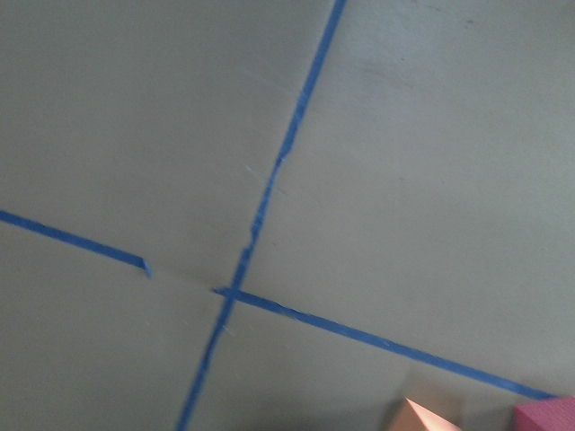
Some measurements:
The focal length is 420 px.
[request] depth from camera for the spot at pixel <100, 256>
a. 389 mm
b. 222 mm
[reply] a. 389 mm
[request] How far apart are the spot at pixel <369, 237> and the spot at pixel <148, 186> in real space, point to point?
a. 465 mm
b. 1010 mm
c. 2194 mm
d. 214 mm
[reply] d. 214 mm
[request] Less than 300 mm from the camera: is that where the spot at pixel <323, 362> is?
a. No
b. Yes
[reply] a. No
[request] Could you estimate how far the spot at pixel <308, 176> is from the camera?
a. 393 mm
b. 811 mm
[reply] a. 393 mm
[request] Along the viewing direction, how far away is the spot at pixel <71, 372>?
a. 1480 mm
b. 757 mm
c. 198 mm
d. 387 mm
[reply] d. 387 mm
